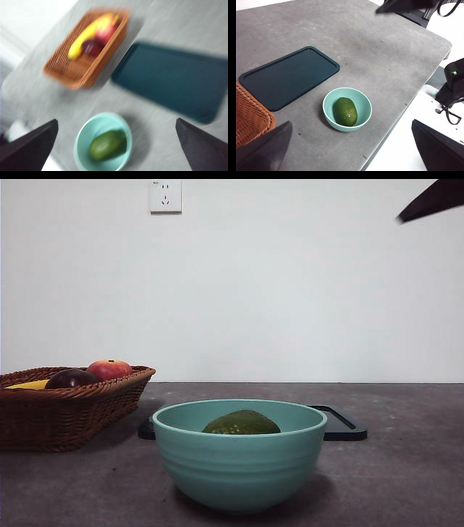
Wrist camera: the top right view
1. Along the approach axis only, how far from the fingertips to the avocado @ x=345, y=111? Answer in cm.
Roughly 23.8 cm.
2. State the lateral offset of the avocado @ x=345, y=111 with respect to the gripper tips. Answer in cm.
Around 1.9 cm left.
